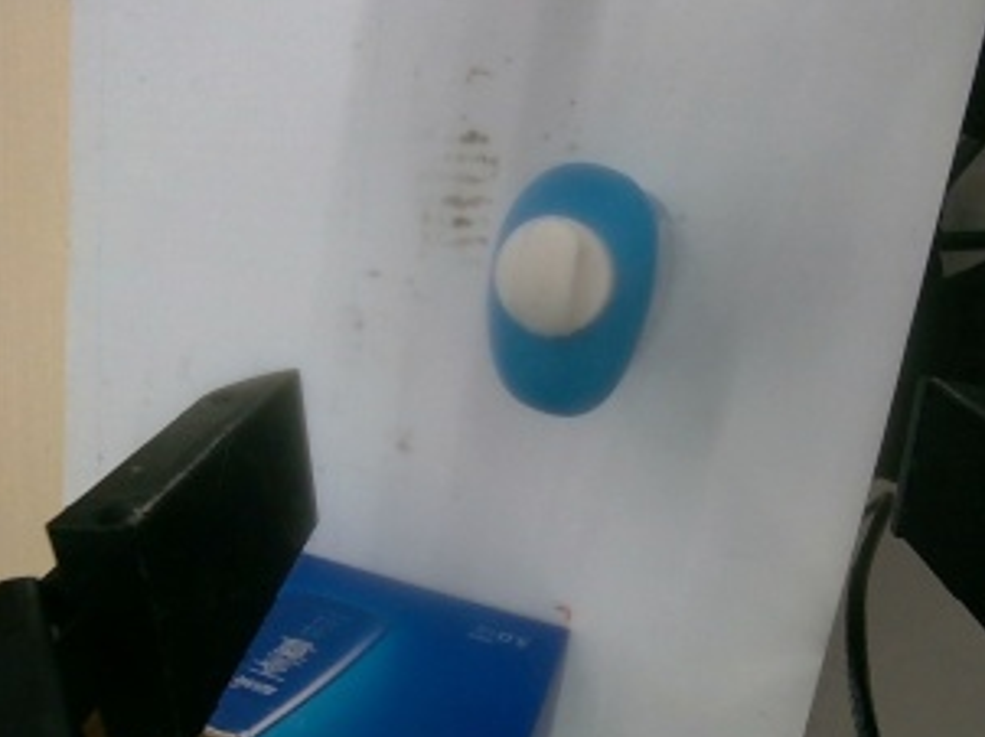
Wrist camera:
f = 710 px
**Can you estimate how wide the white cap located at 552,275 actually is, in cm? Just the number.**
3

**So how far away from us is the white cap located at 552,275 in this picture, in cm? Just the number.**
19

